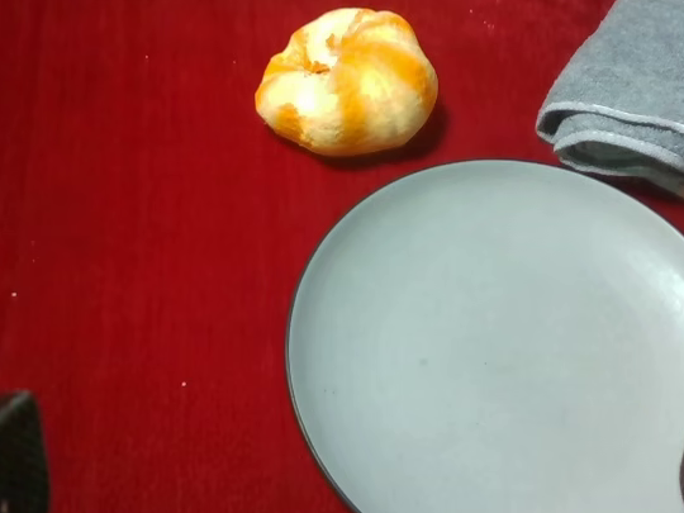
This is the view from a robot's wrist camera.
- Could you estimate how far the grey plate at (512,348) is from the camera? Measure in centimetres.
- The grey plate at (512,348) sits about 38.0 centimetres away.
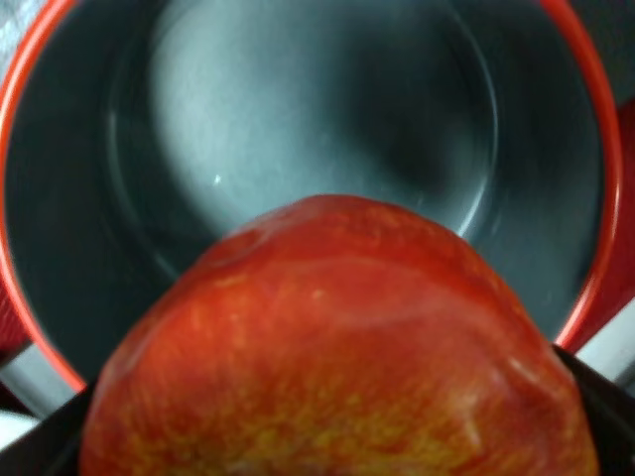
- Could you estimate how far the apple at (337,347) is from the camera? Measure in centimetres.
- The apple at (337,347) sits about 7.4 centimetres away.
